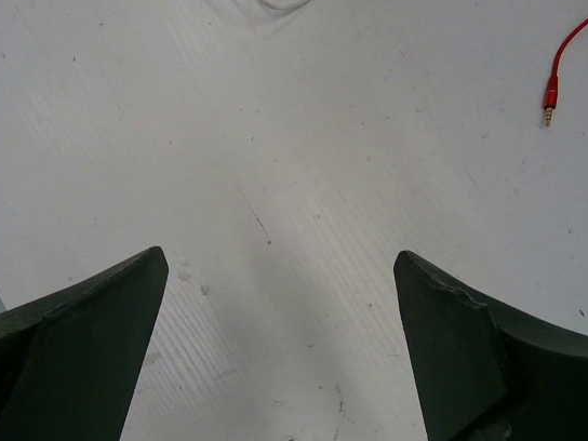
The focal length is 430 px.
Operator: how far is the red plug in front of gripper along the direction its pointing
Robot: 162mm
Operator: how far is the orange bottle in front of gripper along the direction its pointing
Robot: I don't see any orange bottle in this image.
